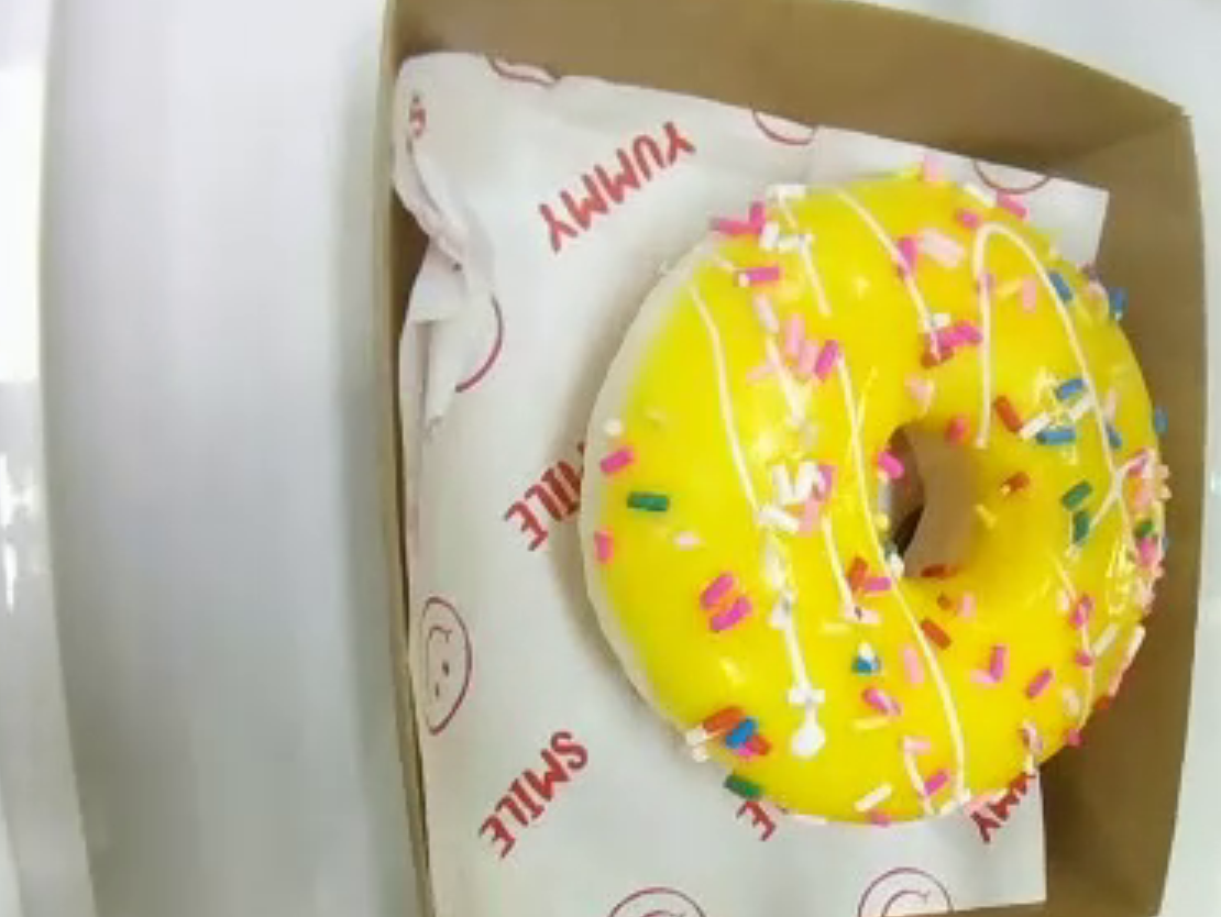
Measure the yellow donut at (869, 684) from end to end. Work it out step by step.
Physical size ≈ 8.7 cm
Edge pixels: (840, 190), (906, 820)
Size in pixels = √((906 − 840)² + (820 − 190)²) = 633 px
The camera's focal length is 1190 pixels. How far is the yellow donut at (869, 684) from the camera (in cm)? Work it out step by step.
Depth = focal length × physical size ÷ size in pixels = 1190 × 8.7 ÷ 633 = 16.4 cm
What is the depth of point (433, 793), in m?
0.164
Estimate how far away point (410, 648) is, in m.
0.156
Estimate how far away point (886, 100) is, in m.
0.166
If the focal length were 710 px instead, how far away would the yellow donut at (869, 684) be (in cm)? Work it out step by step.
Depth = focal length × physical size ÷ size in pixels = 710 × 8.7 ÷ 633 = 9.8 cm
